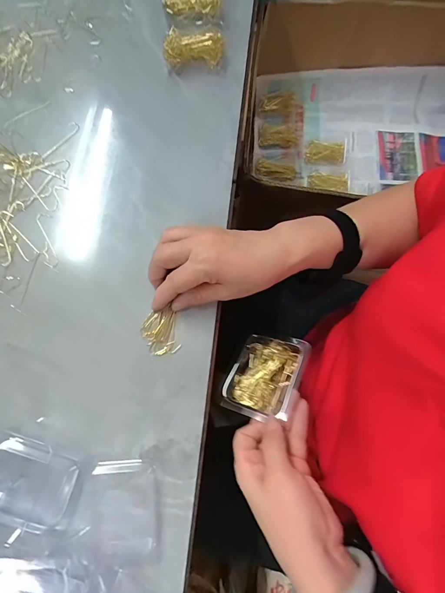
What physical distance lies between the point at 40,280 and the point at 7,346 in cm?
7.3

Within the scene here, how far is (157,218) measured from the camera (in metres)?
0.37

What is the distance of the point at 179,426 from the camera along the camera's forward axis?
12.44 inches

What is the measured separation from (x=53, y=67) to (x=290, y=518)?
0.54m

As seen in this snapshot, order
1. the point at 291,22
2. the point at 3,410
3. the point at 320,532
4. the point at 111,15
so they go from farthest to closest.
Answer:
the point at 291,22 → the point at 111,15 → the point at 3,410 → the point at 320,532

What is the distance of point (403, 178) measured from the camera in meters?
0.63

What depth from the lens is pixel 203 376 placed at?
32.8 centimetres

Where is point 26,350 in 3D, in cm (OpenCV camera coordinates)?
(-19.6, 5.4, 33.2)

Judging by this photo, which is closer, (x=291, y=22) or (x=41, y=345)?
(x=41, y=345)

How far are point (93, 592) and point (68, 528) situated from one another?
5.5cm

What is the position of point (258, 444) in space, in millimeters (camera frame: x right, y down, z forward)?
(34, 139, 312)

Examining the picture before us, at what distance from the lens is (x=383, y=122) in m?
0.66

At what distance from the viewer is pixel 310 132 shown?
0.66 metres

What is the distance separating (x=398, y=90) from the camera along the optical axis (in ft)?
2.07

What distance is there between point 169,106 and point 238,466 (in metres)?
0.40

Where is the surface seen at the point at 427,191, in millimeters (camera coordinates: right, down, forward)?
(209, -107, 338)

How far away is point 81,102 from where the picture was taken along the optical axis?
39.4 centimetres

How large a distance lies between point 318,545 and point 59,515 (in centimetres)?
22.3

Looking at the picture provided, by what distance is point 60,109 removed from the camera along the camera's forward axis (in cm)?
39.6

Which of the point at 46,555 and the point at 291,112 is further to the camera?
the point at 291,112

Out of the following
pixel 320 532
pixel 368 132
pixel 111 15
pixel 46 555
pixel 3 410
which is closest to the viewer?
pixel 320 532

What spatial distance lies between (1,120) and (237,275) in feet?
1.13
